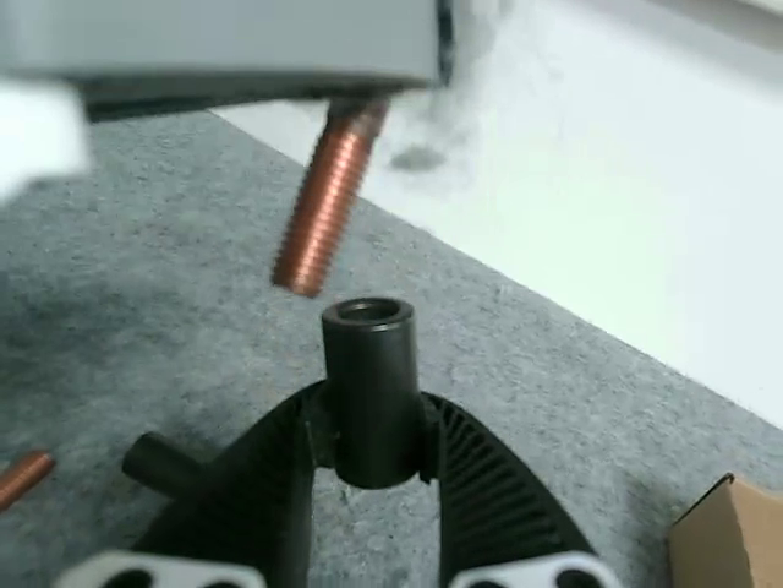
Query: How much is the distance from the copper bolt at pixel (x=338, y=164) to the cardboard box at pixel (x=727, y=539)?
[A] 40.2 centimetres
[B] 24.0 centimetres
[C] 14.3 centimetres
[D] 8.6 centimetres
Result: B
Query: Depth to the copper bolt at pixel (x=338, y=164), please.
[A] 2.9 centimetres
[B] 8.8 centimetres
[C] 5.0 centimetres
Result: B
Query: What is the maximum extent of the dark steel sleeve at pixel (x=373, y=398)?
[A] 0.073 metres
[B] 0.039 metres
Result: B
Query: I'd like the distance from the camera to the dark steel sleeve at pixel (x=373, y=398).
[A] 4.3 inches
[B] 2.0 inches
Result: A
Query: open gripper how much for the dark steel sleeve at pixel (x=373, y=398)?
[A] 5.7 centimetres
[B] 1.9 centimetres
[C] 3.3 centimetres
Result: B
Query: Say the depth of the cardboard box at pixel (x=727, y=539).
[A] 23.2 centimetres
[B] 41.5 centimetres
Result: A
